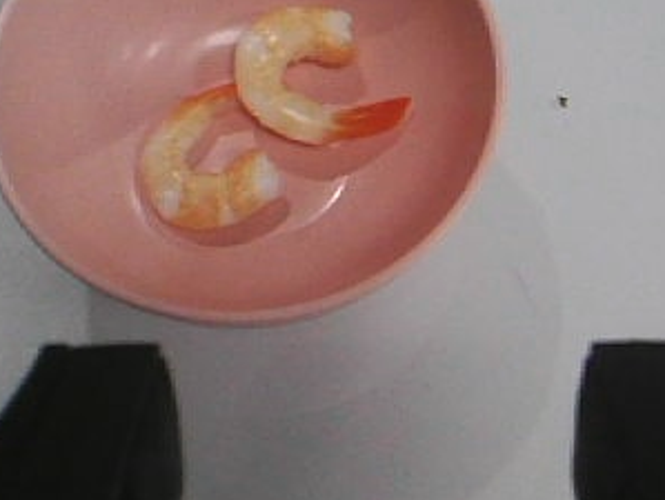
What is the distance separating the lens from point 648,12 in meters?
0.352

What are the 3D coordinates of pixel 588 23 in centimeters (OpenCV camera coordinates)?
(8.3, -7.4, 35.0)

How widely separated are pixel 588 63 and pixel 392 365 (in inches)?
4.61

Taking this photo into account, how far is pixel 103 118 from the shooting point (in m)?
0.318

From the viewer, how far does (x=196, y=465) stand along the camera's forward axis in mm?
306

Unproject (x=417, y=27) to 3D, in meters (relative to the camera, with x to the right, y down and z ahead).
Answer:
(0.025, -0.064, 0.313)

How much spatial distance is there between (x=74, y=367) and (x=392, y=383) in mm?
217

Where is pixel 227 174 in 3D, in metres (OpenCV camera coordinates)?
(-0.030, -0.022, 0.317)

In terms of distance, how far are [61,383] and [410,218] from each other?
203 mm

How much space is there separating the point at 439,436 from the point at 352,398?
0.085 ft

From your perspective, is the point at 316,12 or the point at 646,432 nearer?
the point at 646,432

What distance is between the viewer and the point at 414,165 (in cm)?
31.1

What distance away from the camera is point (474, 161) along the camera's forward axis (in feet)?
0.913

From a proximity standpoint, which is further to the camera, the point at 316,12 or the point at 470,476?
the point at 316,12

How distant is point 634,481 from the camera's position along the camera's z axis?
0.303 feet

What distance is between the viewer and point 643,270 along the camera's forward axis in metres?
0.323

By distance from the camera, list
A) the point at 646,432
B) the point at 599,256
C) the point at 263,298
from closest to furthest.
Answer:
the point at 646,432, the point at 263,298, the point at 599,256

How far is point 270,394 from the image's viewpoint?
31.2cm

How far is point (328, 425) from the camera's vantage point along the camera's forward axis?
0.309 meters

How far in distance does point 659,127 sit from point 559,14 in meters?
0.050

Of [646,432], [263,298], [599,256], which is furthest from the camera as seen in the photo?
[599,256]
